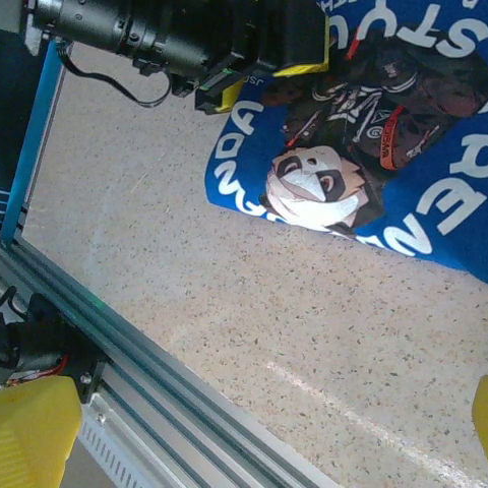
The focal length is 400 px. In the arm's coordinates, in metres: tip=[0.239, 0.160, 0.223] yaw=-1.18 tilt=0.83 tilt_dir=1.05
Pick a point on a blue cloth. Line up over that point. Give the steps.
Blue cloth: at (435, 142)
Where the gripper would land: (451, 341)
Gap right in the image ≈ 0.010 m (measured in the arm's xy plane; from this camera angle, the point appears left of the landing spot)
Gap up in the image ≈ 0.120 m
Image right, in the arm's axes = (cos(yaw), sin(yaw)) = (cos(-1.18), sin(-1.18)) = (0.381, -0.925)
Image up, in the arm's axes = (-sin(yaw), cos(yaw)) = (0.925, 0.381)
Move = gap right × image right + gap up × image up = 0.010 × (0.381, -0.925) + 0.120 × (0.925, 0.381) = (0.115, 0.036) m
Goal = tip + move = (0.239, 0.160) + (0.115, 0.036) = (0.354, 0.196) m
Distance to move = √(0.115² + 0.036²) = 0.121 m
Lined up before moving (within 0.02 m)? 0.121 ≥ 0.02, so no
